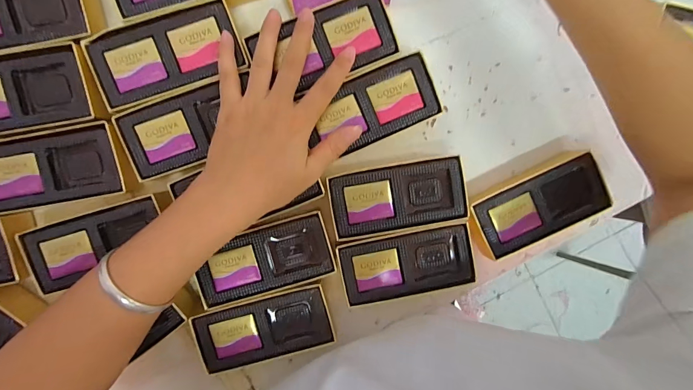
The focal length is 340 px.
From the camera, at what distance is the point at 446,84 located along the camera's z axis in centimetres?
31.0

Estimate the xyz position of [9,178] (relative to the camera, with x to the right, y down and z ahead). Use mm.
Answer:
(-264, -13, 269)

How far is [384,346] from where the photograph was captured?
0.275 metres

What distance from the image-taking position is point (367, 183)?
0.288 meters

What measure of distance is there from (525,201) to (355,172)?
14.9 cm

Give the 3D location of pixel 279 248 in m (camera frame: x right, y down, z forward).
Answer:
(-0.056, 0.045, 0.287)

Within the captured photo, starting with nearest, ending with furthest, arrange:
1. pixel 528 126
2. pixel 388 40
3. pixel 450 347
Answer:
pixel 450 347
pixel 388 40
pixel 528 126

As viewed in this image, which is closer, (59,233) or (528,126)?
(59,233)

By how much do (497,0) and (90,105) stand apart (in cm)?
35.0

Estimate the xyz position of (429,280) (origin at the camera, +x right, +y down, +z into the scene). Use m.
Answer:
(0.072, 0.075, 0.300)

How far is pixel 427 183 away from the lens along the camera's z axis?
0.293m

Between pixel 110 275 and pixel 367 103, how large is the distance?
22.1cm

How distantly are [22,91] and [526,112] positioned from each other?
0.421 metres

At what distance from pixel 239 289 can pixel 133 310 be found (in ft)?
0.257

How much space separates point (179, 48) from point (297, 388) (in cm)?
27.8

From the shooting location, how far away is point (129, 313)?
23.4cm

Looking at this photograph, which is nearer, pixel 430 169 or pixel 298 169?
pixel 298 169

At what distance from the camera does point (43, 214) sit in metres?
0.304

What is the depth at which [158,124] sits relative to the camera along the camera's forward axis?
0.271 m

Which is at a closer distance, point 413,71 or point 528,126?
point 413,71

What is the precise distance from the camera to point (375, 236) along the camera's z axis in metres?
0.293

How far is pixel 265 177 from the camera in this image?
0.824ft

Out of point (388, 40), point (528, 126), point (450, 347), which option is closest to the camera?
point (450, 347)
